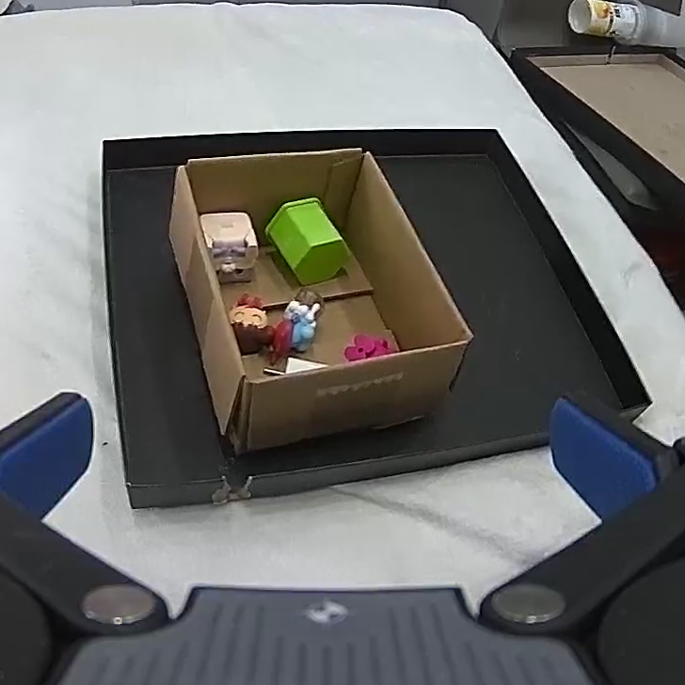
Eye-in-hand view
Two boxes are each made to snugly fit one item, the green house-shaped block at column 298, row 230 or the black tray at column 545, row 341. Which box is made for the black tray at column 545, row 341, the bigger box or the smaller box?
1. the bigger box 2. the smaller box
1. the bigger box
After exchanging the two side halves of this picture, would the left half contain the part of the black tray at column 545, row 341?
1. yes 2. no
1. yes
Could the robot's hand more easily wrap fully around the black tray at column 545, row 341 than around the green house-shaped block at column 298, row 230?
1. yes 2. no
2. no
